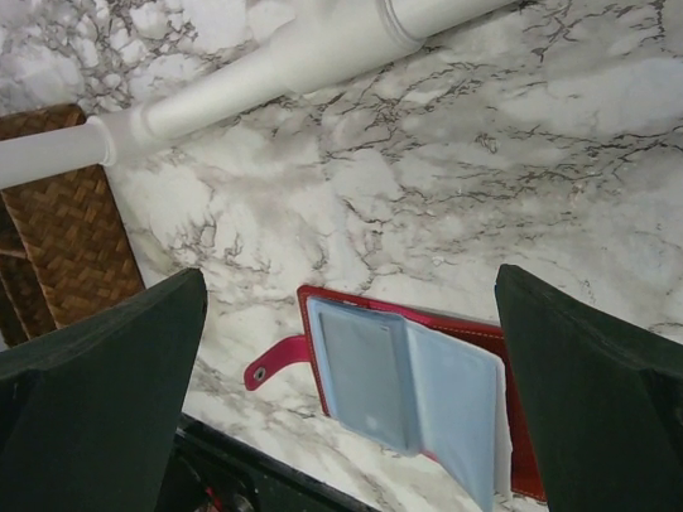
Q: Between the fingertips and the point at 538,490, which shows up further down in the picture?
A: The point at 538,490
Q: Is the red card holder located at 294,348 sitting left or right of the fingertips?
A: Left
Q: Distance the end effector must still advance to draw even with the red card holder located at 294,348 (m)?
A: About 0.066 metres
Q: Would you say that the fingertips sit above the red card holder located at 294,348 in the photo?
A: Yes
